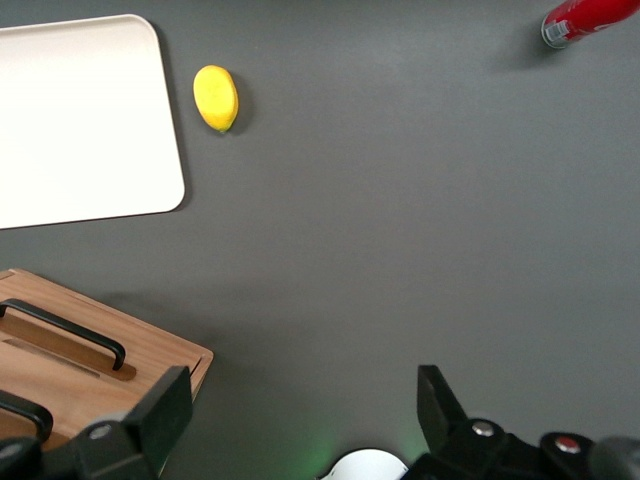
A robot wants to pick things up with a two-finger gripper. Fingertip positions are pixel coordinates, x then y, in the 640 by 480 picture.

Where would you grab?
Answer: [[195, 107], [245, 92]]

